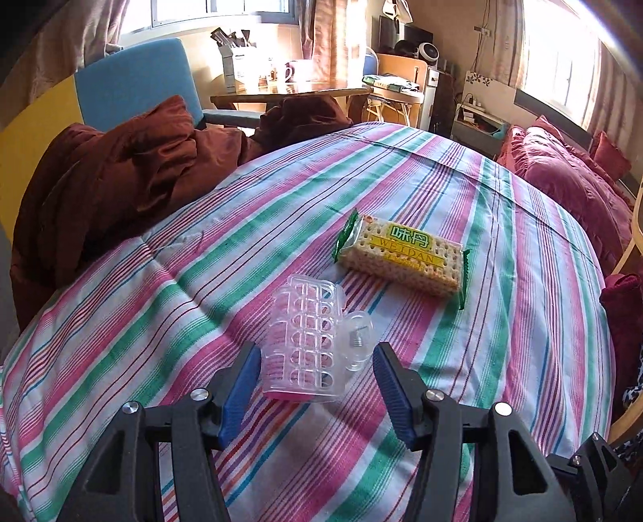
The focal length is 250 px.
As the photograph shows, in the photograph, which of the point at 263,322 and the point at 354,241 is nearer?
the point at 263,322

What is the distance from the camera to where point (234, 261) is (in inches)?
7.32

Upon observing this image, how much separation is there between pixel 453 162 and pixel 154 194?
427mm

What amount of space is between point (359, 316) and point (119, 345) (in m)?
0.171

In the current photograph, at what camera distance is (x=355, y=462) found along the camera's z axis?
9.9cm

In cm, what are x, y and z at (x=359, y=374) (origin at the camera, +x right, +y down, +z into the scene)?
(2.5, 5.3, 13.2)

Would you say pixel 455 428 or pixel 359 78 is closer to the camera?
pixel 455 428

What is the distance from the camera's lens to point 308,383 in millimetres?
108

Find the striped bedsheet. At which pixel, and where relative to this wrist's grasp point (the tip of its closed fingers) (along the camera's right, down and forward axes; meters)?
[200,257], offset (-0.095, -0.054, 0.058)

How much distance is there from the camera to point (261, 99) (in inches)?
25.61

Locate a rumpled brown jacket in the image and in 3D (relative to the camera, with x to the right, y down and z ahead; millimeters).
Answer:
(120,180), at (-171, -88, 153)

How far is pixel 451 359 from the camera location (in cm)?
13.4

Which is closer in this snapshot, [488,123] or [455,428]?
[455,428]

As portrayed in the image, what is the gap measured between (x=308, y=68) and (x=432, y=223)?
4.101 feet

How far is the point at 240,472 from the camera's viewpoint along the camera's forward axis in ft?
0.306

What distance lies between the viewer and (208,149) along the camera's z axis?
0.811 ft

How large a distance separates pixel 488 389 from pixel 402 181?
0.803 feet

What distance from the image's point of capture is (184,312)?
15.4 cm

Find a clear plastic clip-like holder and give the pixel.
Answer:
(307, 341)

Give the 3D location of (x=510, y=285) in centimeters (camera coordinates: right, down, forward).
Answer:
(17.2, 0.4, 16.9)
